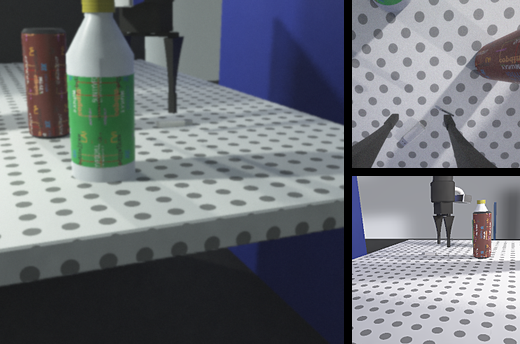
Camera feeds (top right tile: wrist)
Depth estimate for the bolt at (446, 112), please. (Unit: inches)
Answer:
About 6.5 inches from the camera.
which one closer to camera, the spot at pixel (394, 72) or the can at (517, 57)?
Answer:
The can at (517, 57) is closest.
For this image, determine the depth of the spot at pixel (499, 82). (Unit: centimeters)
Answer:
That's 16.8 centimeters.
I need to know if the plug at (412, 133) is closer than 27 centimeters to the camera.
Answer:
Yes.
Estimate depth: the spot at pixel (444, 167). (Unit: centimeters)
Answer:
It's 18.2 centimeters away.
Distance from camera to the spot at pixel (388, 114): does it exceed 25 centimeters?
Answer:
No.
